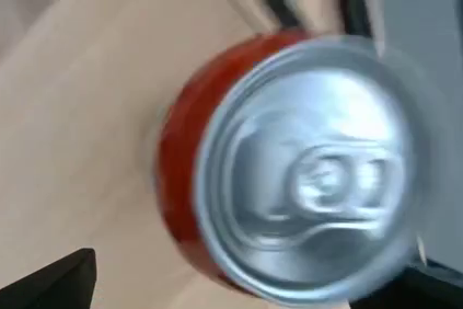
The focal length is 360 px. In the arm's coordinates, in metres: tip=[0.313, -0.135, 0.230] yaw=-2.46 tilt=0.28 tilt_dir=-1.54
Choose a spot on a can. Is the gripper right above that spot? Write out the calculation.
Can: at (292, 160)
Spot straight below the gripper: (222, 259)
Offset right in the image ≈ 0.005 m
Offset up in the image ≈ 0.031 m
Image right, in the arm's axes = (cos(yaw), sin(yaw)) = (cos(-2.46), sin(-2.46)) = (-0.777, -0.630)
Image up, in the arm's axes = (-sin(yaw), cos(yaw)) = (0.630, -0.777)
Move = offset right × image right + offset up × image up = 0.005 × (-0.777, -0.630) + 0.031 × (0.630, -0.777) = (0.016, -0.027) m
Target = tip + move = (0.313, -0.135) + (0.016, -0.027) = (0.329, -0.162) m
Distance to move = √(0.016² + (-0.027)²) = 0.031 m
Lined up (within 0.02 m)? 0.031 ≥ 0.02, so no
